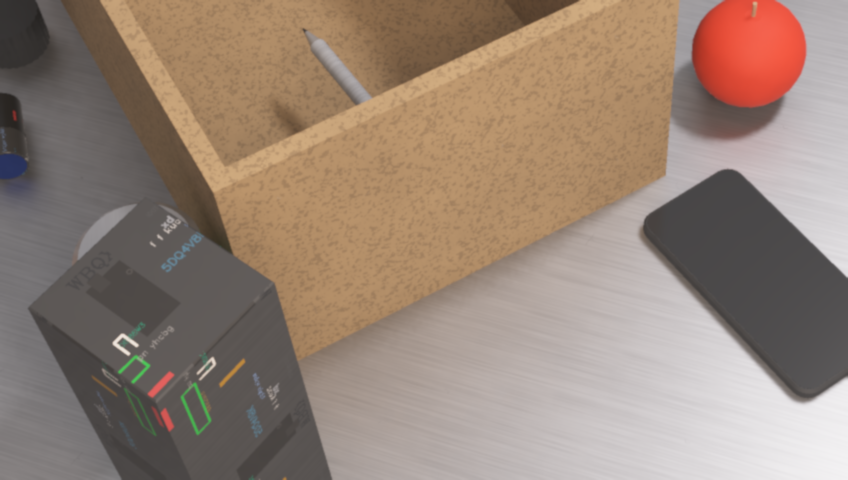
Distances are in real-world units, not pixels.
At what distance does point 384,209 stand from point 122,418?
7.59 inches

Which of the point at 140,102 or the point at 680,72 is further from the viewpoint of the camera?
the point at 680,72

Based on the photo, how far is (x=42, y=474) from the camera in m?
0.84

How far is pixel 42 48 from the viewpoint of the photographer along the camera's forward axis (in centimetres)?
101.0

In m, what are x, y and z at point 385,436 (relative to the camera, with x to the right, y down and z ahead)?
(-0.021, 0.106, 0.832)

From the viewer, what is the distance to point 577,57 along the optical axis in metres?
0.79

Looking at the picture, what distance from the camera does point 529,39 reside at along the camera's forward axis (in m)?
0.76

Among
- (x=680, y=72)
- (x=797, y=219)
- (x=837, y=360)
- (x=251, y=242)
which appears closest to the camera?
(x=251, y=242)

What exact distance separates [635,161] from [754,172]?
0.255 ft

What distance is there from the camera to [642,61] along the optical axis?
817mm

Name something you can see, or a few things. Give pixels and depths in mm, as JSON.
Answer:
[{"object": "pen", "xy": [337, 69], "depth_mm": 911}]

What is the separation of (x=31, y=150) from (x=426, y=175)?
30.1cm

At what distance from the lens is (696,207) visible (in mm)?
890

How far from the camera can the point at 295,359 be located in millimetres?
689

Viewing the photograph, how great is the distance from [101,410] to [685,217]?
0.37m

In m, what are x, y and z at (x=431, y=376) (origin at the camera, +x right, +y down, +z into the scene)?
(0.004, 0.075, 0.851)

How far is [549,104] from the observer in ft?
2.63
